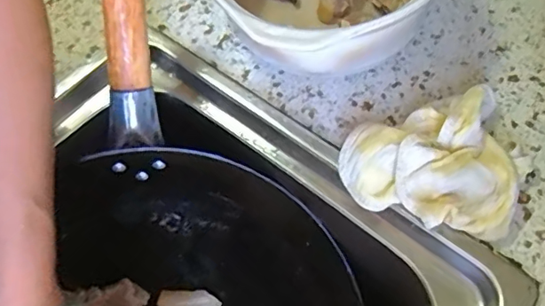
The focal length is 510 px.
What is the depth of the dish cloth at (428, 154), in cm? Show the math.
Edges: (338, 173), (518, 173)
Physical size: about 13.4 cm
Size in the image = 518 - 338 = 180 px
Depth = focal length * physical size / size in the image = 510 * 13.4 / 180 = 38.0 cm
